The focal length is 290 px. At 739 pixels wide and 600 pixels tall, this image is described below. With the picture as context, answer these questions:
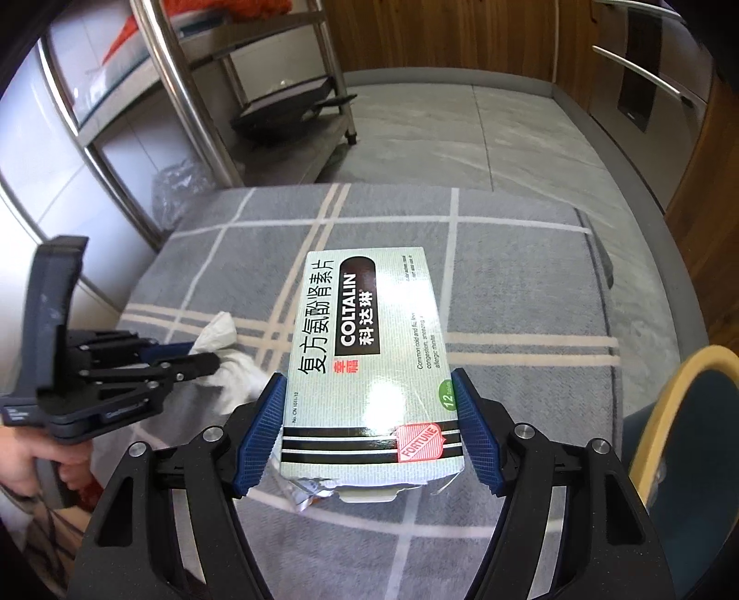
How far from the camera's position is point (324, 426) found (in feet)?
0.338

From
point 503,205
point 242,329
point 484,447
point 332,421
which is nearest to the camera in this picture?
point 484,447

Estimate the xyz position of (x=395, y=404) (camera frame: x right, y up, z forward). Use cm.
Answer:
(1.0, -3.9, 10.6)

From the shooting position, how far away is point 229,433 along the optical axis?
7.5 centimetres

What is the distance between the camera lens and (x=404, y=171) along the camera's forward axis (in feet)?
2.214

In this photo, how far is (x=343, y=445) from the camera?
98 mm

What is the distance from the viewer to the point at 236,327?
0.730ft

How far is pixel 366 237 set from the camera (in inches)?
9.79

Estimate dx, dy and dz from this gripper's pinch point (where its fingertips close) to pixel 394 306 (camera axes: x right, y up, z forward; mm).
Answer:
(10, 36, 6)

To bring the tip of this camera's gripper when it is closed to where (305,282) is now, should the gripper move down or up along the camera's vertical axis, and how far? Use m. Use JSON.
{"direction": "up", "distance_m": 0.049}

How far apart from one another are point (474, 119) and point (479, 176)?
406 millimetres

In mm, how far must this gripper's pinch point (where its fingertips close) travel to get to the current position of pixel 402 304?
40

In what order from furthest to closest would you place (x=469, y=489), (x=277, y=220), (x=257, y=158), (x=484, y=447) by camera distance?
(x=257, y=158) → (x=277, y=220) → (x=469, y=489) → (x=484, y=447)

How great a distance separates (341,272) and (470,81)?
4.953ft

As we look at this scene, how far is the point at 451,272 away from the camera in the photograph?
0.214 m

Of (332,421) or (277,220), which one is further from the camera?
(277,220)

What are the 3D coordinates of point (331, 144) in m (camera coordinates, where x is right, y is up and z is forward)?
(-0.098, 0.408, 0.636)

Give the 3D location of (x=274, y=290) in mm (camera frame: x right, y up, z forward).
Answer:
(-83, 13, 236)

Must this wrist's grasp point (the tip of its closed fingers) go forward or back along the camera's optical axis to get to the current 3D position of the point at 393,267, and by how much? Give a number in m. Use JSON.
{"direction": "forward", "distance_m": 0.023}

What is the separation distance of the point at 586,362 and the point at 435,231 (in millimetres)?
165

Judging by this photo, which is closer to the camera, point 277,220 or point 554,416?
point 554,416

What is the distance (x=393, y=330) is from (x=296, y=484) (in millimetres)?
79

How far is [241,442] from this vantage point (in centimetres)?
7.2

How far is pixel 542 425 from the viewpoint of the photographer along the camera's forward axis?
14.2 cm

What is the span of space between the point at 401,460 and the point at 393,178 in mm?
684

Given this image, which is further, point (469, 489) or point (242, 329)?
point (242, 329)

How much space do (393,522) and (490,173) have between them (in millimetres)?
745
